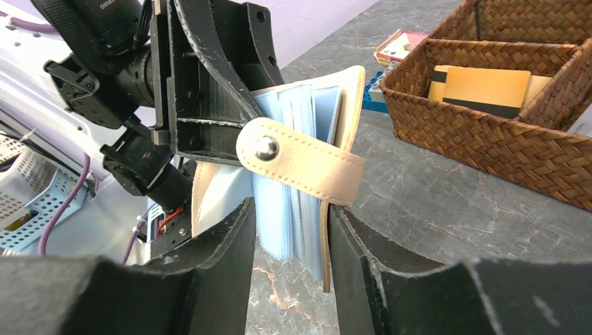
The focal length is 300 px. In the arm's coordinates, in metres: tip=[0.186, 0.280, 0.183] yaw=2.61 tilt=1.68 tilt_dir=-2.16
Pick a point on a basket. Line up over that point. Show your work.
Basket: pixel (521, 149)
Spot straight below the gripper: (291, 202)
Error right in the image ≈ 0.148 m
Error up in the image ≈ 0.087 m
Image right, in the arm's axes = (cos(yaw), sin(yaw)) = (cos(2.61), sin(2.61)) = (-0.862, 0.507)
Image up, in the arm's axes = (-sin(yaw), cos(yaw)) = (-0.507, -0.862)
Move = error right × image right + error up × image up = 0.148 × (-0.862, 0.507) + 0.087 × (-0.507, -0.862) = (-0.172, 0.000) m
New position = tip + move = (0.186, 0.280) + (-0.172, 0.000) = (0.014, 0.280) m
Distance to move = √((-0.172)² + 0.000²) = 0.172 m
Lined up already (within 0.02 m)? 0.172 ≥ 0.02, so no
